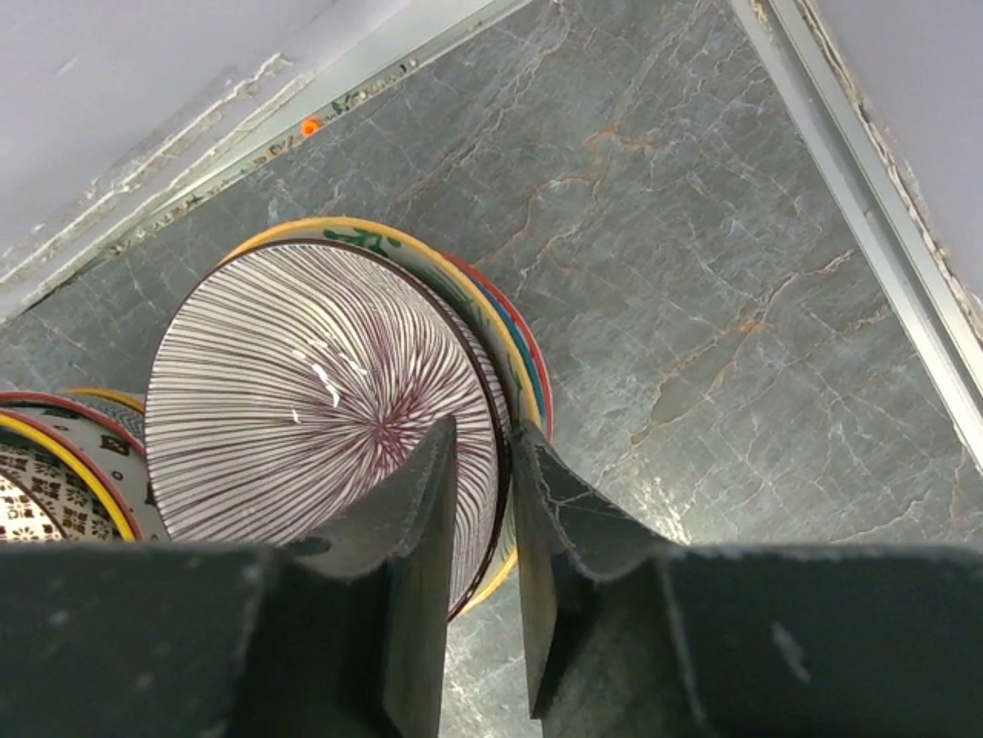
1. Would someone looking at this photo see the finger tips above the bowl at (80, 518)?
Yes.
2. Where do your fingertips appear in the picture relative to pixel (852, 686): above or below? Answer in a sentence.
In the picture, the fingertips are above pixel (852, 686).
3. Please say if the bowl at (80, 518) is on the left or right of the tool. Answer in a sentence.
The bowl at (80, 518) lies to the gripper's left.
